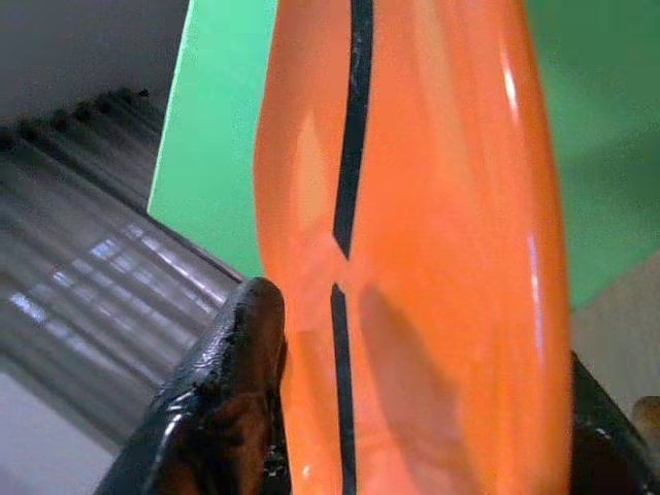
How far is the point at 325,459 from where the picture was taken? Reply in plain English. About 0.11 meters from the camera.
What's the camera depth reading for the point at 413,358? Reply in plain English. Maybe 0.09 meters.
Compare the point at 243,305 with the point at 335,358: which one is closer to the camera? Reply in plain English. The point at 243,305 is closer to the camera.
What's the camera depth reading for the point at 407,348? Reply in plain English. About 0.09 meters from the camera.
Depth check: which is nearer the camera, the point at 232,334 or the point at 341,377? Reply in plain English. The point at 232,334 is closest.
